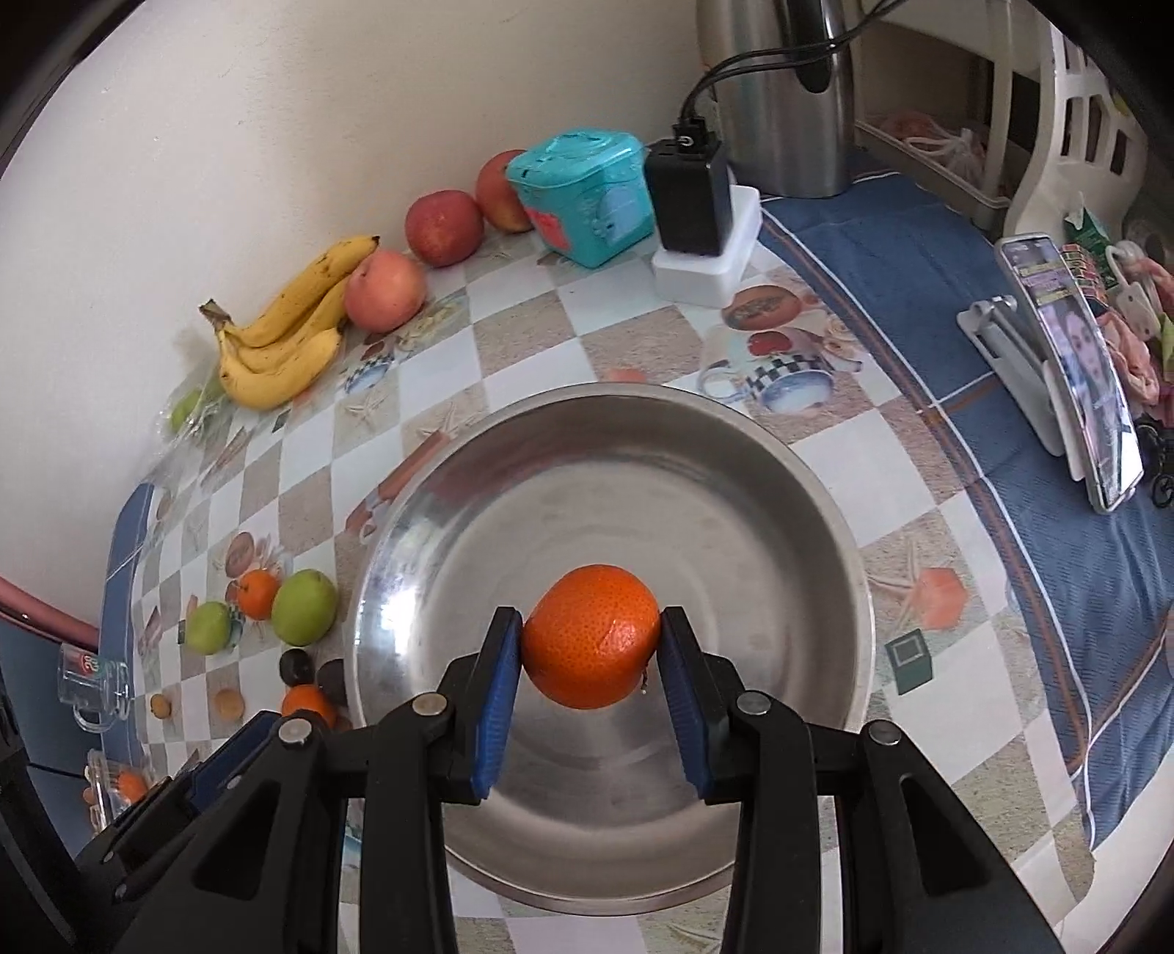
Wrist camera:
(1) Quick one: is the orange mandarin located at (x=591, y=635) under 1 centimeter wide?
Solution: no
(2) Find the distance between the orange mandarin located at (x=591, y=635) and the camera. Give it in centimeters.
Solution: 10.6 centimeters, roughly.
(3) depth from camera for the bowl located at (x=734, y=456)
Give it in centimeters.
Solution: 18.9 centimeters.
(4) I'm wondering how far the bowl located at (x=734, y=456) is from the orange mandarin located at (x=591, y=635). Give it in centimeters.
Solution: Roughly 11.7 centimeters in a straight line.
